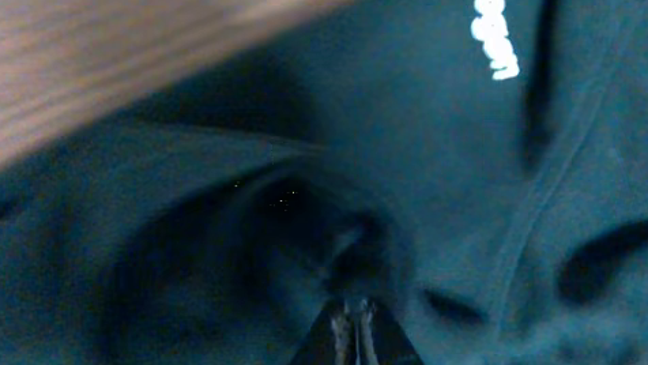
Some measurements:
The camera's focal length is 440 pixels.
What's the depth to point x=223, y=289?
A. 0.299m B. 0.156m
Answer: B.
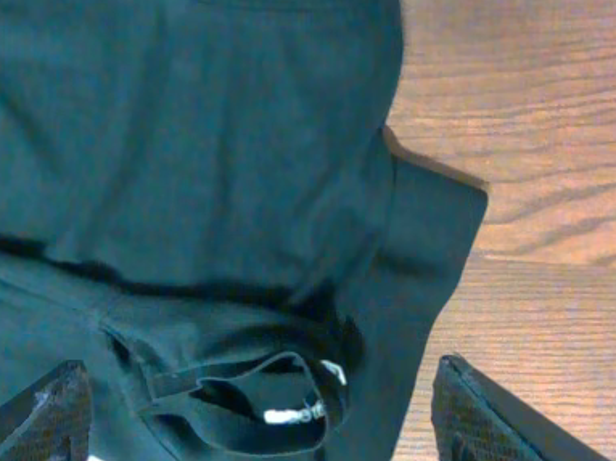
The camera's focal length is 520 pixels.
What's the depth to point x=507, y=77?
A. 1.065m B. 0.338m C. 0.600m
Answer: B.
